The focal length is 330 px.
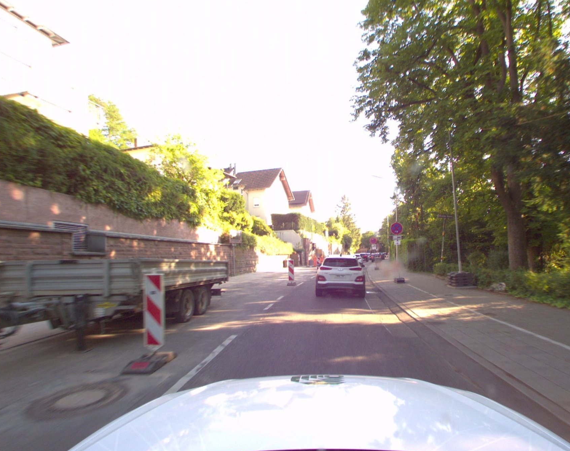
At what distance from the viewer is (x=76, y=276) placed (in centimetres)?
581

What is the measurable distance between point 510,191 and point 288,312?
10.5 m

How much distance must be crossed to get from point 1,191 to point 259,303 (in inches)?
295

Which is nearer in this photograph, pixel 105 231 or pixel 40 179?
pixel 40 179

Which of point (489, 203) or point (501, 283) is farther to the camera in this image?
point (489, 203)

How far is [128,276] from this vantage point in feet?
18.7

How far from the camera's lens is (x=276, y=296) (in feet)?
39.4

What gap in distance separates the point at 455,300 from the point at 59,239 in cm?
1187

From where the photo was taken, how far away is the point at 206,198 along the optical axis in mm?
23412

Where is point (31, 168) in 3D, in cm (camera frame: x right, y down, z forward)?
(-735, -161, 1036)

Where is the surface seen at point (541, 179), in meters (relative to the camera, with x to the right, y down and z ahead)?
(6.34, -1.11, 7.60)

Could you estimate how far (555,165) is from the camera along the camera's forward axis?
730 cm

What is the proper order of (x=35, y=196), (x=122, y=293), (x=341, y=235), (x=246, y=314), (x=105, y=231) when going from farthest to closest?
1. (x=341, y=235)
2. (x=105, y=231)
3. (x=35, y=196)
4. (x=246, y=314)
5. (x=122, y=293)

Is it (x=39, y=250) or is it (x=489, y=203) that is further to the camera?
(x=489, y=203)

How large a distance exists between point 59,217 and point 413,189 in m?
25.1

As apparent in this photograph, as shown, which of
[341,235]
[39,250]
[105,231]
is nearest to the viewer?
[39,250]

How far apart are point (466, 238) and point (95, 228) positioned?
28.1 m

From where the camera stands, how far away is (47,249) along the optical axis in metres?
9.89

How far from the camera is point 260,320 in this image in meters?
7.46

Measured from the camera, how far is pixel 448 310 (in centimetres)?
752

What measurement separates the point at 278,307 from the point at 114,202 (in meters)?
8.53

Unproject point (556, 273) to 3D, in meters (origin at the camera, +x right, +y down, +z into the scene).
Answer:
(6.70, 1.16, 7.40)

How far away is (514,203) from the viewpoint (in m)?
12.2
